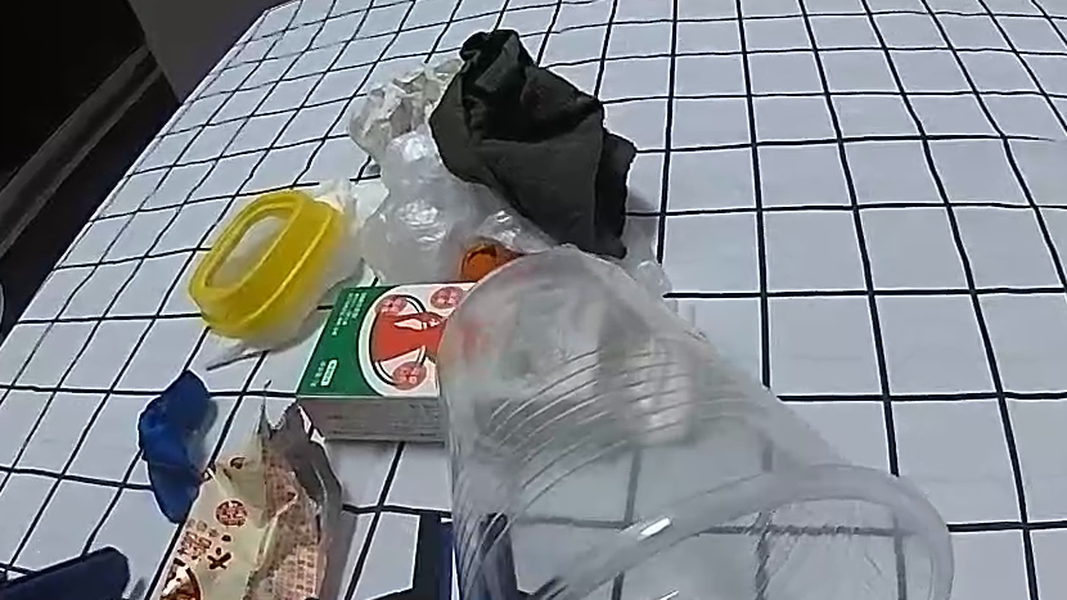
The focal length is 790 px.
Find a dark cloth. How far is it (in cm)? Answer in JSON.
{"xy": [513, 125], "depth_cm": 28.4}
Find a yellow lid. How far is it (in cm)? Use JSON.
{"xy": [248, 288], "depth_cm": 30.3}
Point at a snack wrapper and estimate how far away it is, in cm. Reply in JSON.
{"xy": [262, 537], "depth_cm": 22.6}
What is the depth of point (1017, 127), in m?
0.28
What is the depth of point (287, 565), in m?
0.23
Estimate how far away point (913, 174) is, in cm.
27.9
